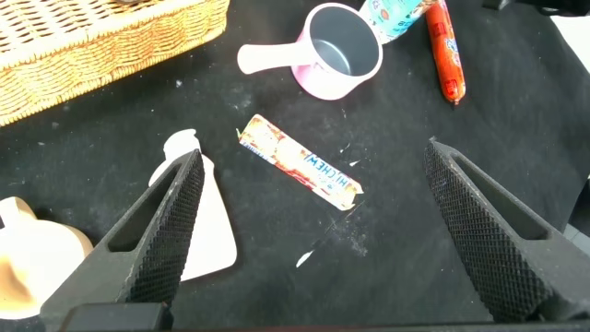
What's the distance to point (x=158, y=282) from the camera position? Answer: Approximately 3.2 inches.
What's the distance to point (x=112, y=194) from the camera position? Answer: Approximately 9.2 inches.
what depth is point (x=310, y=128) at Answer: Approximately 12.4 inches.
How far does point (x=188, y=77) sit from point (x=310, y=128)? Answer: Approximately 5.1 inches.
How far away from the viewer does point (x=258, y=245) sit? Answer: Approximately 10.3 inches.
